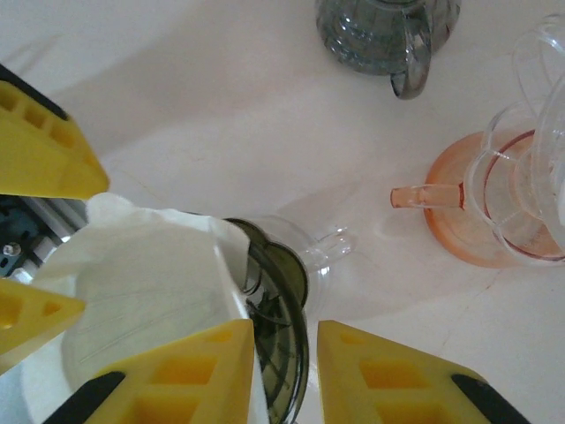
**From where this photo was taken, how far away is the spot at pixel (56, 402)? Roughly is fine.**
0.13 meters

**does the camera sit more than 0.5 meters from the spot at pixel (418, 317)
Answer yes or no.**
No

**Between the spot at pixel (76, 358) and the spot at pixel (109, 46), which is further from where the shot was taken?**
The spot at pixel (109, 46)

